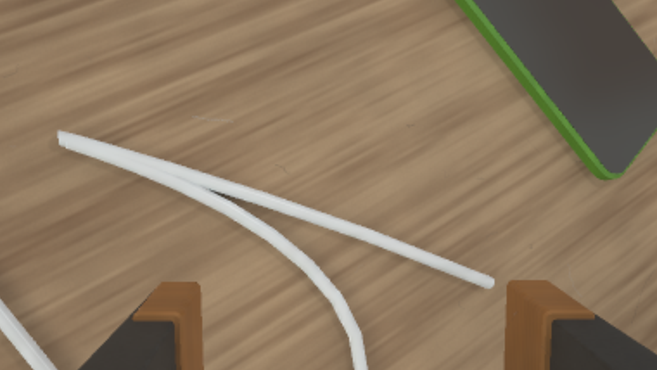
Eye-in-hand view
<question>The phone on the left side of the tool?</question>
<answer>No.</answer>
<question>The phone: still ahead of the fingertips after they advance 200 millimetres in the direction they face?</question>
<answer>No.</answer>
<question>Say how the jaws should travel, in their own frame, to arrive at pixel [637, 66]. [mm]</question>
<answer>154 to the right, 71 up, 164 forward</answer>
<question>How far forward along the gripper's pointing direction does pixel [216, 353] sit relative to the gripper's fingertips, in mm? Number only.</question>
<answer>69</answer>
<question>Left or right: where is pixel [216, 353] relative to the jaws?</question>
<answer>left</answer>
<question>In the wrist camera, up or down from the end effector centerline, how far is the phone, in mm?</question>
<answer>92 up</answer>
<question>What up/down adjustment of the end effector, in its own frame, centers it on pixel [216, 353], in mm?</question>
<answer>36 down</answer>
